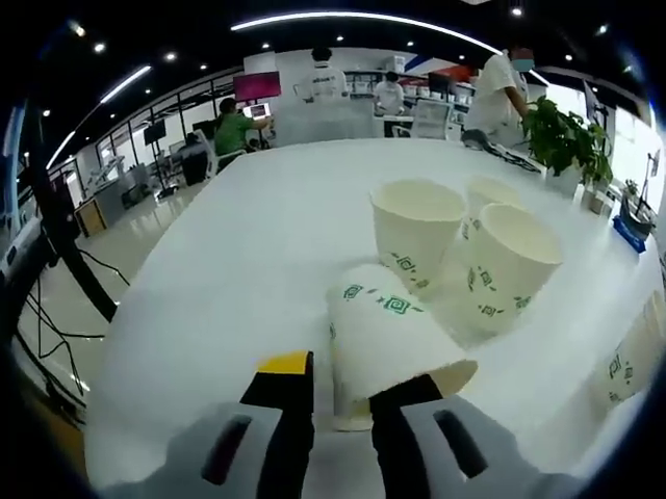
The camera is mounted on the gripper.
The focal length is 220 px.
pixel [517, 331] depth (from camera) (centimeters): 13.1
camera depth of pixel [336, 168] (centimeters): 49.0
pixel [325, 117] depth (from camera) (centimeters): 82.4
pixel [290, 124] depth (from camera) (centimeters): 81.5
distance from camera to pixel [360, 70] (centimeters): 383.3
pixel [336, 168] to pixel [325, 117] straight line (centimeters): 50.1
